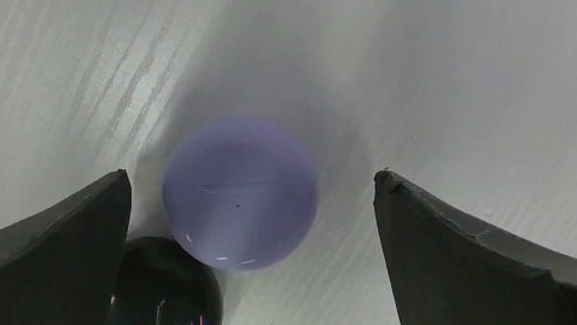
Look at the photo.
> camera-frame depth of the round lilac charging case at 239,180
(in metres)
0.141
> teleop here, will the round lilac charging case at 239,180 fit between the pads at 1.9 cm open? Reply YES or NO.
NO.
